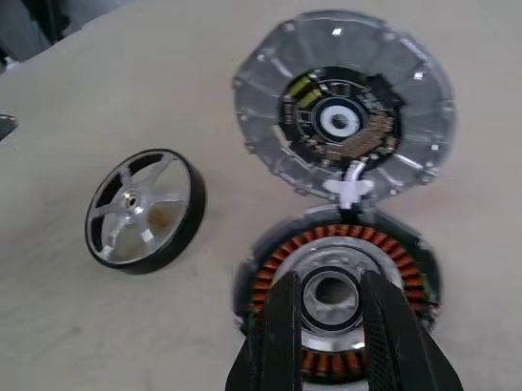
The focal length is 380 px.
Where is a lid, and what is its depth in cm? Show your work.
Position in the image: (344, 100)
Edges: (236, 106), (453, 106)
Size in pixels = 453 - 236 = 217 px
True size ≈ 8.6 cm
Distance from the camera = focal length × true size / size in pixels = 380 × 8.6 / 217 = 15.1 cm
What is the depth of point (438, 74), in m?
0.129
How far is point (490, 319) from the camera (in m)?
0.169
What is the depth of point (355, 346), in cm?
14.8
